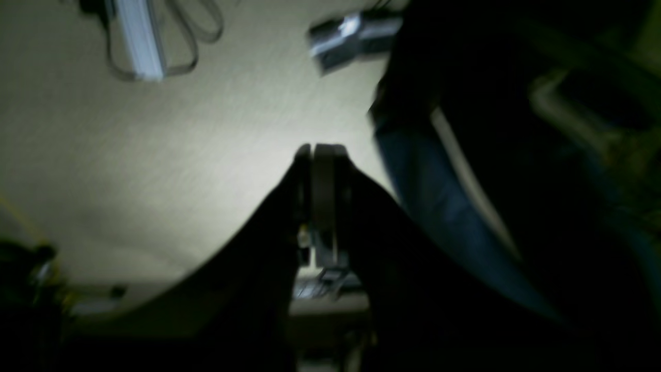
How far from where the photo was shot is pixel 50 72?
0.76 metres

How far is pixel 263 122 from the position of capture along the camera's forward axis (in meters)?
0.93

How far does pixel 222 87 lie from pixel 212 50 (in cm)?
10.4

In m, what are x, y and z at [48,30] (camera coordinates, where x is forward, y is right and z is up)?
(0.691, -0.706, 0.388)

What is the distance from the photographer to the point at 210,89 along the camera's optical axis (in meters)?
0.84

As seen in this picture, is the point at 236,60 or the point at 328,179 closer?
the point at 328,179

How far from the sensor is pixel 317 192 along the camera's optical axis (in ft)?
0.31

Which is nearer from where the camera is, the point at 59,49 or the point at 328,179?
the point at 328,179

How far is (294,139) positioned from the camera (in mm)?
997

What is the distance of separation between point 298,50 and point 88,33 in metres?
0.53

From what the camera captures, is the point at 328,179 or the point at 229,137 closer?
the point at 328,179

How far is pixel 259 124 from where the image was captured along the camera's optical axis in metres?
0.94

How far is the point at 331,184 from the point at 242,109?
0.88 meters

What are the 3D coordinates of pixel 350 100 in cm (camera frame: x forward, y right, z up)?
(92.5, 6.3, 28.0)

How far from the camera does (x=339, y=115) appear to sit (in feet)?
3.14

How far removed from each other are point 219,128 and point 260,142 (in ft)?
0.45

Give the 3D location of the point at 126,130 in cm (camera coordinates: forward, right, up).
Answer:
(89.5, -65.1, 17.6)

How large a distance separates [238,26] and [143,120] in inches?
16.81

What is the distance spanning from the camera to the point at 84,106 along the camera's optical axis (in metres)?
0.83

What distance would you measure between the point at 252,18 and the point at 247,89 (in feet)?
0.64

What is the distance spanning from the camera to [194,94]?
2.755 feet
